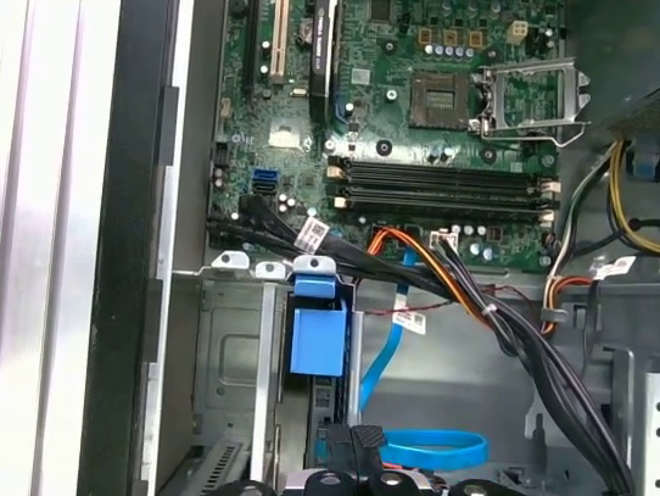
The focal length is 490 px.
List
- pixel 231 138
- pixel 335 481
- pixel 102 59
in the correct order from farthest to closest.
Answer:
pixel 102 59 > pixel 231 138 > pixel 335 481

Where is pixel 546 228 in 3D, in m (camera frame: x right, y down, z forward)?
(0.153, -0.014, 0.345)

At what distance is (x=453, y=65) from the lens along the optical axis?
0.353 meters

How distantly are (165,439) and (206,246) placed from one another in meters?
0.132

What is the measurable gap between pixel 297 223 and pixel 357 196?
45 mm

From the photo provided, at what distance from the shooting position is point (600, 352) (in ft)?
1.125

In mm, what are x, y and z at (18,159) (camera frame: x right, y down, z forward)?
(-234, -67, 358)

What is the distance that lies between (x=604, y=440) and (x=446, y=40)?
0.894 ft

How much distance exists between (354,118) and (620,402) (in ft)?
0.880

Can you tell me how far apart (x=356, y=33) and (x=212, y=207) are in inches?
6.45

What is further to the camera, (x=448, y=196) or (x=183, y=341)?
(x=448, y=196)

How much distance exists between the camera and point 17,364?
1.128 ft

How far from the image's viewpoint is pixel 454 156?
34.7 cm

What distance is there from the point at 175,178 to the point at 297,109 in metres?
0.178

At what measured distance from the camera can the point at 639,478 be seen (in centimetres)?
19.2

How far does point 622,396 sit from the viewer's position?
0.325m

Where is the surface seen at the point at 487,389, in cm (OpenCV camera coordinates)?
(11.5, 10.3, 35.2)

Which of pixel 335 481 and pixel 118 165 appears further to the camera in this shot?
pixel 118 165

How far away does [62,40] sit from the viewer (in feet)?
1.205

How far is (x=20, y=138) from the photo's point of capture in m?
0.359

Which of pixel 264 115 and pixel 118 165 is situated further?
pixel 264 115

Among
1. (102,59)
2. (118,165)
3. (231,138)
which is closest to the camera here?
(118,165)

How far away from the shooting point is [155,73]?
185 mm
